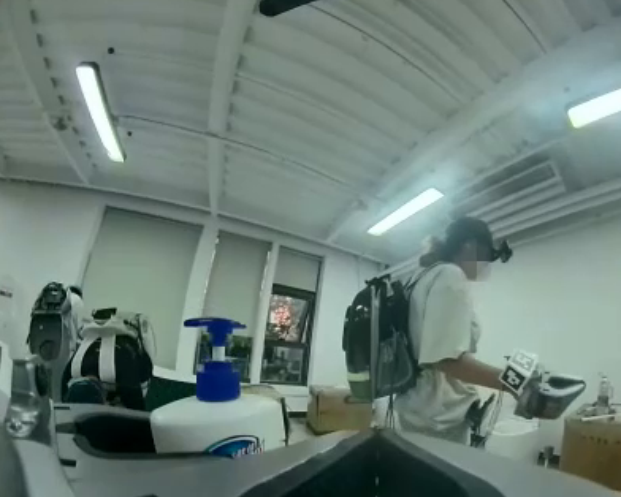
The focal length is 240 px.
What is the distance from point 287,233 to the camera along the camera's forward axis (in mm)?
3778

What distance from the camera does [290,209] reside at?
340.8cm

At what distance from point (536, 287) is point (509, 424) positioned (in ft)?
4.827

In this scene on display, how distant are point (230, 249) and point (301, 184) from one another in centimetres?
143.5

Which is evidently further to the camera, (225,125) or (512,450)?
(225,125)

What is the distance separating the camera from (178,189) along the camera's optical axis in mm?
3274

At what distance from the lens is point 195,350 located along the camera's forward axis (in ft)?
9.739

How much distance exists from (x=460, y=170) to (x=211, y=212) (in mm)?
3058

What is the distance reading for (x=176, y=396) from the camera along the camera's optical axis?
2047 mm

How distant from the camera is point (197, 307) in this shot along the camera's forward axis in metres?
3.115

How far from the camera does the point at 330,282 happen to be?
3726mm

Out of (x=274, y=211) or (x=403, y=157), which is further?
(x=274, y=211)

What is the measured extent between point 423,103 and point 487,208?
1224 mm

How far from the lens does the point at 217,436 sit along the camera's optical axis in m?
0.117

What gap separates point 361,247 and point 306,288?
1.081 m

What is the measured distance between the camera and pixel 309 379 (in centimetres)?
312.7

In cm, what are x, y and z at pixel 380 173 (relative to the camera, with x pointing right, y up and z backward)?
(68.7, 79.9, -244.3)

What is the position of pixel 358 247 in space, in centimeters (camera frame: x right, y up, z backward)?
(74.5, 2.6, -378.1)

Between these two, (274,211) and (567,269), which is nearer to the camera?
(567,269)

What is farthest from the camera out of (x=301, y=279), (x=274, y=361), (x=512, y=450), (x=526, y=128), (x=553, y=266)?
(x=301, y=279)

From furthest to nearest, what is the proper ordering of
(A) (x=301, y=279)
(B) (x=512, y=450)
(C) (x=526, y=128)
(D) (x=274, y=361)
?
(A) (x=301, y=279)
(D) (x=274, y=361)
(C) (x=526, y=128)
(B) (x=512, y=450)

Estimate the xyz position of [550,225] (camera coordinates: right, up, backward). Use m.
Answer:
(2.437, 0.418, -1.770)

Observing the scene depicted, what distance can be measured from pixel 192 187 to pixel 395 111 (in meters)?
2.600
